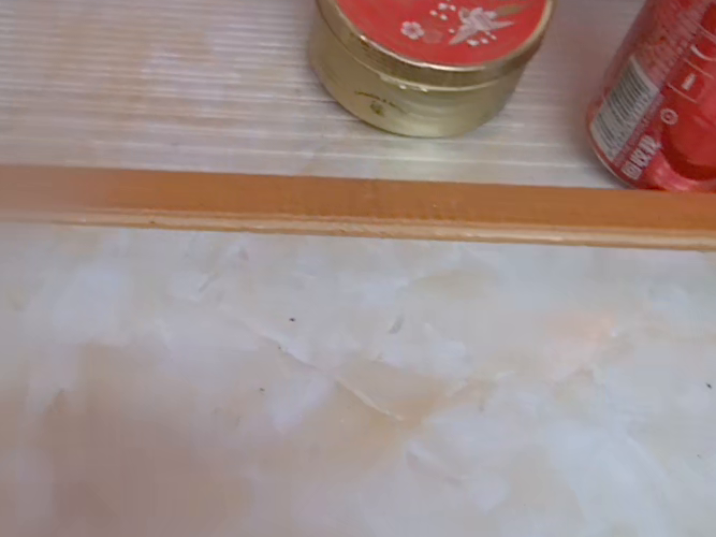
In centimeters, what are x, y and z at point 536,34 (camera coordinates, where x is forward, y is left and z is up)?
(29.8, -6.7, 8.7)

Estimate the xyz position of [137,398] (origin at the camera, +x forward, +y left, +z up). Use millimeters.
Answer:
(228, 73, -40)

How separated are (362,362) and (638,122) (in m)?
0.136

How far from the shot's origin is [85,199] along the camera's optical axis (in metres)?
0.240

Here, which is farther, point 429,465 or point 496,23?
point 496,23

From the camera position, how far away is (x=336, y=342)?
25.4cm

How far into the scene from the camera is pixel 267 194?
254mm

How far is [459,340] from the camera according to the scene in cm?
26.2

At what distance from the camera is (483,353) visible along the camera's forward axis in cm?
26.1

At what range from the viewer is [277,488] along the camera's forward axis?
0.220 m

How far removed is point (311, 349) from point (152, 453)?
0.207 feet

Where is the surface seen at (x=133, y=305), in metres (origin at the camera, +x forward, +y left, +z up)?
(0.248, 0.081, -0.012)

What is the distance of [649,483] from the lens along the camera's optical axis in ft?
0.796

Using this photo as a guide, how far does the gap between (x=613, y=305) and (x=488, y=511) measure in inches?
3.74

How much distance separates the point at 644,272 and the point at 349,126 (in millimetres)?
127

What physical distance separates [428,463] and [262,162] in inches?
5.17

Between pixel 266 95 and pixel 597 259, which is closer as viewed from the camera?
pixel 597 259

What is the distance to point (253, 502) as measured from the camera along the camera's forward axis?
0.216 metres

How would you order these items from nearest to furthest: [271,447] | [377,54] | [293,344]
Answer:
[271,447]
[293,344]
[377,54]

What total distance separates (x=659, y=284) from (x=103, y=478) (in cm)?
21.2

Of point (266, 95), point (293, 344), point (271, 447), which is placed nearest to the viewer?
point (271, 447)

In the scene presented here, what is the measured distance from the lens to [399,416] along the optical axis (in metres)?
0.241

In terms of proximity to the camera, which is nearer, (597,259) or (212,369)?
(212,369)
